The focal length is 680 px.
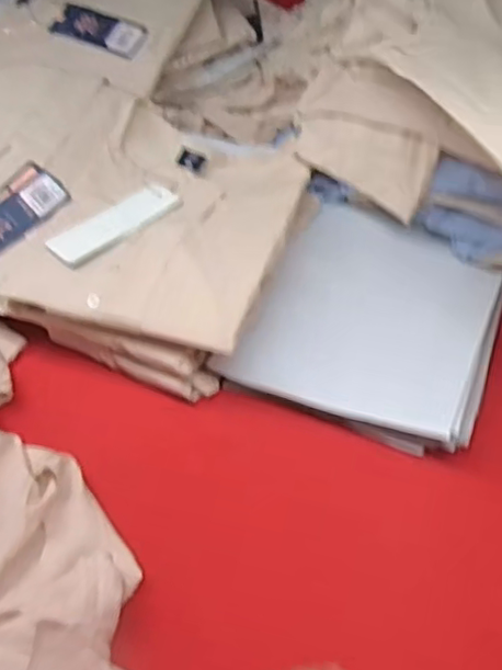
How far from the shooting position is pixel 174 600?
0.499 m

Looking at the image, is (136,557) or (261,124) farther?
(261,124)

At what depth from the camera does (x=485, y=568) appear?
20.11 inches

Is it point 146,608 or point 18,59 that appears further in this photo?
point 18,59

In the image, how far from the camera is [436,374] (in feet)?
1.762

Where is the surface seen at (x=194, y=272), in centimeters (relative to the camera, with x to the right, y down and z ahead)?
(-4.6, -5.3, 57.5)

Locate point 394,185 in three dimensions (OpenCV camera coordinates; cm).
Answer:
(13.0, -13.5, 61.0)

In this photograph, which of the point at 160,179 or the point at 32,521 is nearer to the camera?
the point at 32,521

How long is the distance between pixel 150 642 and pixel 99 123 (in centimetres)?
48.1

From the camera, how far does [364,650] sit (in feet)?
1.656

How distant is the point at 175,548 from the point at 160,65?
532 mm

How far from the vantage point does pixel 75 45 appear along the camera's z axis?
2.538 ft

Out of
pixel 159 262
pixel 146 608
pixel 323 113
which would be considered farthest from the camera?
pixel 323 113

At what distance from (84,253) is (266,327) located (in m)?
0.167

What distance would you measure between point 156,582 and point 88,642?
0.063 meters

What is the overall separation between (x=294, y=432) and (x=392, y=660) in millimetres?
182

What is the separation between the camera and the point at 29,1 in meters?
0.824

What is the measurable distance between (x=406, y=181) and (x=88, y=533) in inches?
15.51

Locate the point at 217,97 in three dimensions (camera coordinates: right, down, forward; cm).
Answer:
(-3.8, -28.2, 80.3)

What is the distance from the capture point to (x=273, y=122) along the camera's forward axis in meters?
0.738

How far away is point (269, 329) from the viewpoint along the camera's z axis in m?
0.573

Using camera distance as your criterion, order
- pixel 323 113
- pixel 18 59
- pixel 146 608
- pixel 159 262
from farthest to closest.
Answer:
pixel 18 59, pixel 323 113, pixel 159 262, pixel 146 608

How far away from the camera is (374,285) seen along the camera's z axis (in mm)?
602
